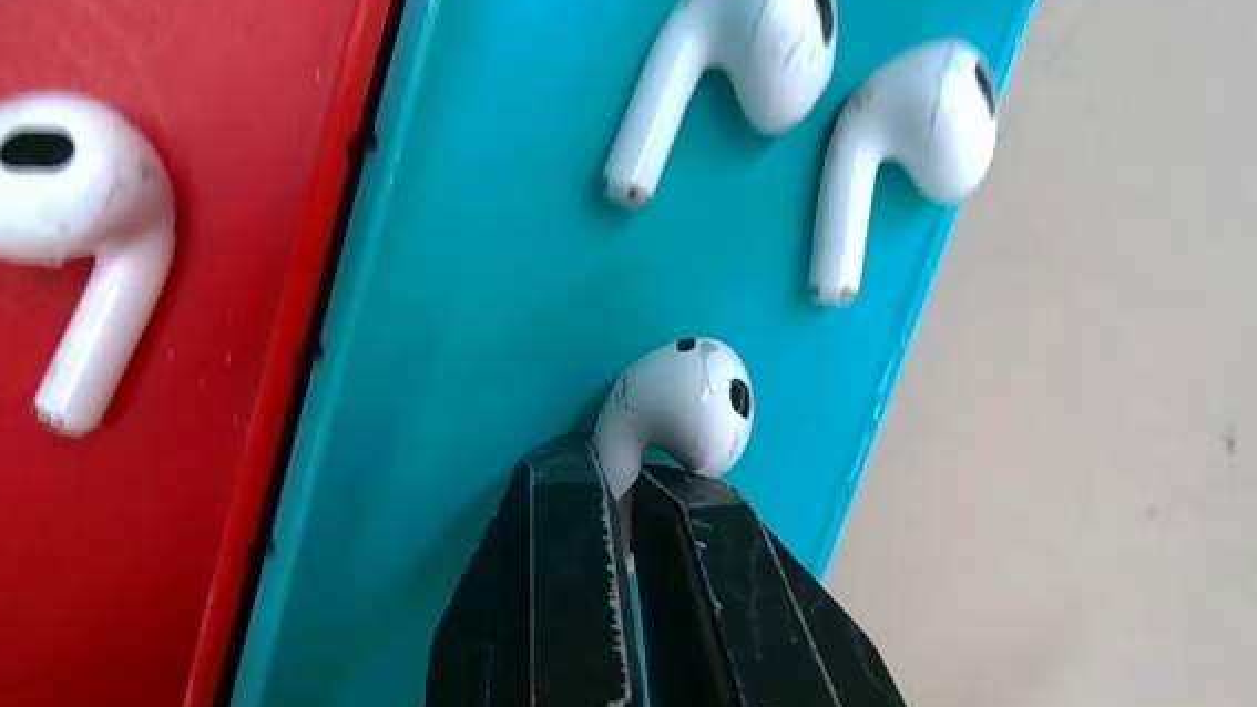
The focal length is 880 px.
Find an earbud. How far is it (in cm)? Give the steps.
Position in the image: (58, 182)
Edges: (19, 96), (130, 360)
Apparent size = sqrt((130 - 19)^2 + (360 - 96)^2) = 286 px
Real size: about 2.4 cm
Depth = focal length * real size / apparent size = 880 * 2.4 / 286 = 7.4 cm
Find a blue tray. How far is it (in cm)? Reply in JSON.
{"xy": [495, 298], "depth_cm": 9.4}
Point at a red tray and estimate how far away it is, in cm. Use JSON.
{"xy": [47, 575], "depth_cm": 8.8}
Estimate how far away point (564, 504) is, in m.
0.078
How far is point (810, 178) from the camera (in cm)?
10.8
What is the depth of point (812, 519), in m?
0.122
